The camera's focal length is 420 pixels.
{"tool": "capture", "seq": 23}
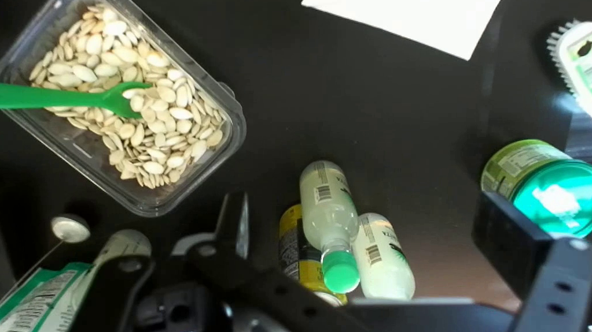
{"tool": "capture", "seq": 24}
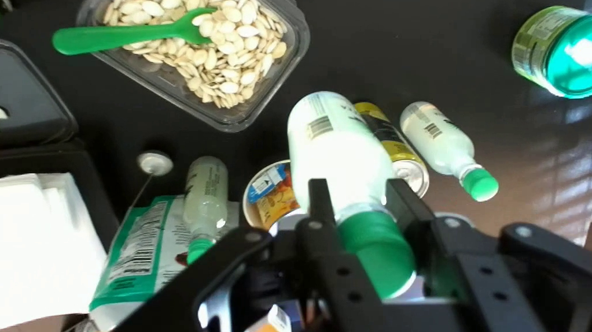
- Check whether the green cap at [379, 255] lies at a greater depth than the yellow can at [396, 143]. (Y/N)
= N.
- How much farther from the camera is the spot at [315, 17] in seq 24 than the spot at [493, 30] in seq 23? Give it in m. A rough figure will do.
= 0.06
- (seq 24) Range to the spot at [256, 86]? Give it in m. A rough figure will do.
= 0.44
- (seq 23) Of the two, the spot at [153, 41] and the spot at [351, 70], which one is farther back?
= spot at [351, 70]
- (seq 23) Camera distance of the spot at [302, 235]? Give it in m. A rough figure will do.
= 0.40
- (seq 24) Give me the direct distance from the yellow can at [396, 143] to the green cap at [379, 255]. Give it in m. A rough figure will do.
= 0.29
